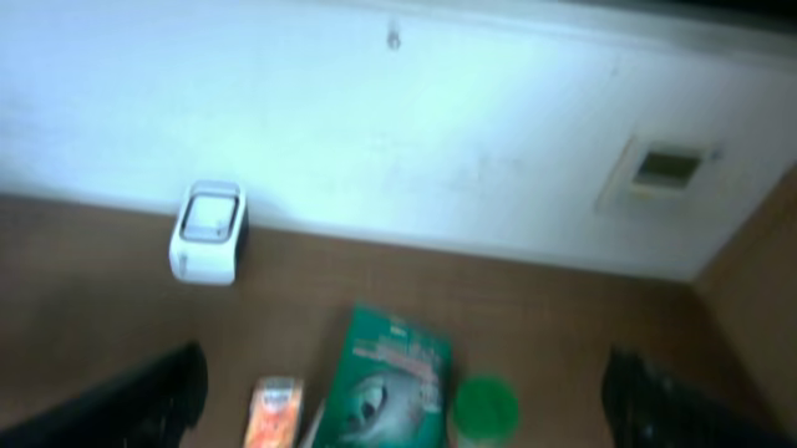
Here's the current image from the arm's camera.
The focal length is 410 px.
Q1. To point the jaws dead-on at the green packet @ <382, 412>, how much should they move horizontally and vertically in the gripper's own frame? I need it in cm.
A1. left: 1.4 centimetres; down: 27.7 centimetres

Q2. To point the jaws dead-on at the orange packet @ <275, 410>, how much should they move horizontally and vertically in the gripper's own frame? I need it in cm.
A2. left: 13.1 centimetres; down: 29.5 centimetres

Q3. how far in front of the tool tip is the orange packet @ <275, 410>, along the approach
I need it in cm.
A3. 24.0 centimetres

